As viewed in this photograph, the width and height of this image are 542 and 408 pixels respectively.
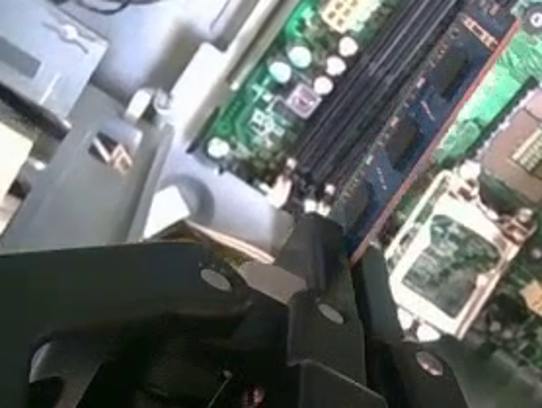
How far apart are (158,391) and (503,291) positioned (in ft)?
0.933

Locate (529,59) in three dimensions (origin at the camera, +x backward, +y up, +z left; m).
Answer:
(-0.318, 0.059, -0.106)

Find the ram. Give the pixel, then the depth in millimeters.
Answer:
(433,114), 140 millimeters

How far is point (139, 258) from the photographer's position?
10.6 cm

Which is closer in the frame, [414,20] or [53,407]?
[53,407]

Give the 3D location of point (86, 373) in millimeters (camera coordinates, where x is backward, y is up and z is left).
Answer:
(-94, -21, 23)

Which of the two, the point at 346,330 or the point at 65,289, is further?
the point at 346,330

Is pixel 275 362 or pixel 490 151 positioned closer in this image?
pixel 275 362

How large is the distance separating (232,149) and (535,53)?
0.428 feet

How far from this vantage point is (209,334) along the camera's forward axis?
10.6cm

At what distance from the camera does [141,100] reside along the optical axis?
31.6cm

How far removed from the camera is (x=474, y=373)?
0.357m

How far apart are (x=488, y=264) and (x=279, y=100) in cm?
12.3

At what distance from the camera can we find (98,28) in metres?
0.326

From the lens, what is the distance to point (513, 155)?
0.335 metres

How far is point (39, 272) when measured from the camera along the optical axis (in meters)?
0.093

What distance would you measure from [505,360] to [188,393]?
306 millimetres

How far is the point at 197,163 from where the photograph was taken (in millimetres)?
345
